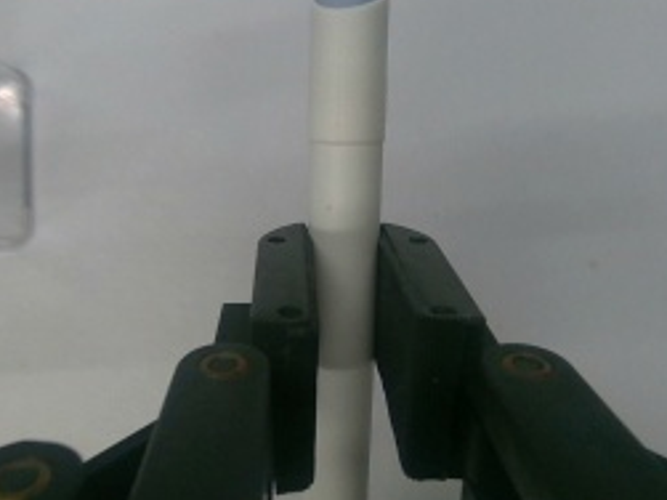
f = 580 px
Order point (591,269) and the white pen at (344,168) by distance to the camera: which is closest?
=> The white pen at (344,168).
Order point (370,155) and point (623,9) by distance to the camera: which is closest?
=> Point (370,155).
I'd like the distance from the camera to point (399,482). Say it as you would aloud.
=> Sixteen centimetres.
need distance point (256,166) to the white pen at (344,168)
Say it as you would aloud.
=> Ten centimetres.
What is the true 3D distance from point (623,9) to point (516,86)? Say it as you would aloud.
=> Three centimetres.
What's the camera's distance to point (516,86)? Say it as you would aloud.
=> Sixteen centimetres.
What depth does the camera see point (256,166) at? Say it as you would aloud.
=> Seventeen centimetres.
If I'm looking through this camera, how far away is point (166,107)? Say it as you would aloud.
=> Eighteen centimetres.
